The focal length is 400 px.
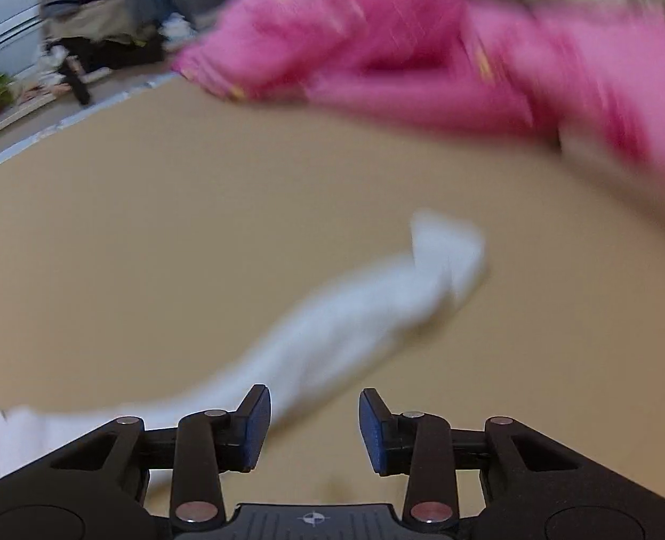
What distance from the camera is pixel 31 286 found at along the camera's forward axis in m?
0.399

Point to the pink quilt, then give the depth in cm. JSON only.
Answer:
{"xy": [426, 52], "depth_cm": 60.3}

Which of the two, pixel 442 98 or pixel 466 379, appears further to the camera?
pixel 442 98

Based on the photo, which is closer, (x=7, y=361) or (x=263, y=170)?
(x=7, y=361)

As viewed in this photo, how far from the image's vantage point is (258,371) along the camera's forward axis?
28.5 cm

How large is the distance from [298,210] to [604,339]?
340 millimetres

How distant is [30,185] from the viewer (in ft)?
2.134

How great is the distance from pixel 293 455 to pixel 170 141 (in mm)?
617

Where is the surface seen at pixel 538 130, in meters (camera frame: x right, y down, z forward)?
(0.312, -0.216, 0.523)

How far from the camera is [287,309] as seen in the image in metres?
0.337

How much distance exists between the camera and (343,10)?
59.0 centimetres

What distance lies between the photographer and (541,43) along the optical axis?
1.420ft

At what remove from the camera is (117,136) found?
0.745 m

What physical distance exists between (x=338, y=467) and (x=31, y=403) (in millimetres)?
282

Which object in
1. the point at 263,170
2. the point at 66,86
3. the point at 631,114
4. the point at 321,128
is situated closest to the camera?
the point at 631,114

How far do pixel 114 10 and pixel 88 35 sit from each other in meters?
0.184

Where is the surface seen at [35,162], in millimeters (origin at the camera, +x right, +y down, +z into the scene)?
(-720, -284, 756)

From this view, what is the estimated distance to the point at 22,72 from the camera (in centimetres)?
144.3
